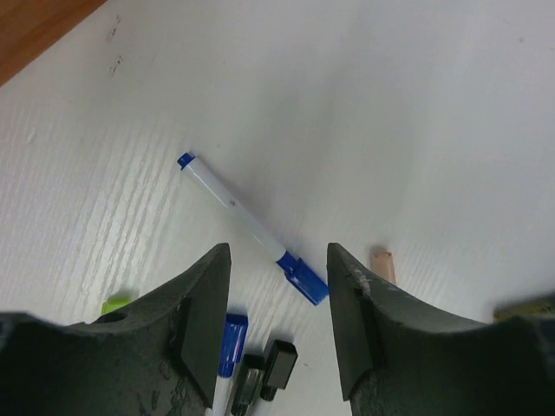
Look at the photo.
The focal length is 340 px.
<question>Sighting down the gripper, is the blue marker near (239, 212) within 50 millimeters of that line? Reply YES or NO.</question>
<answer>YES</answer>
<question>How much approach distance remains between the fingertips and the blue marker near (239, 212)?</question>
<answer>1.1 inches along the approach axis.</answer>
